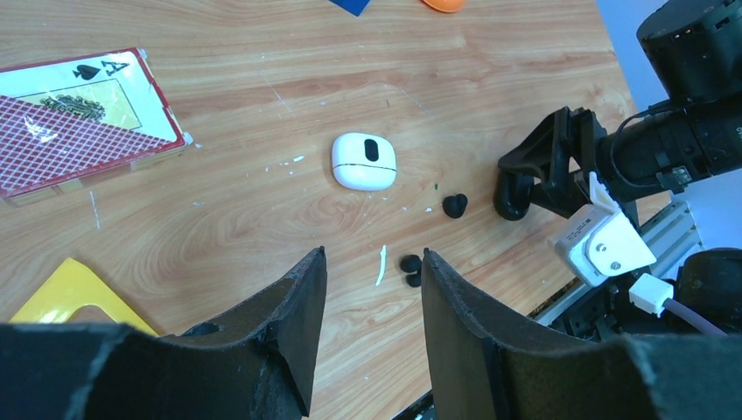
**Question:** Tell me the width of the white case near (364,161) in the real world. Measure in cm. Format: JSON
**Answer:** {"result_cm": 5.2}

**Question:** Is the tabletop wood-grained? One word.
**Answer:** Yes

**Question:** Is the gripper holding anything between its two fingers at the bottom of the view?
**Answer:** No, the gap between those fingers is empty.

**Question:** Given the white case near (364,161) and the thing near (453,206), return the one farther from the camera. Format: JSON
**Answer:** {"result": "thing near (453,206)"}

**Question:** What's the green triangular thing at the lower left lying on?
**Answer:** It's yellow, and it's on the table.

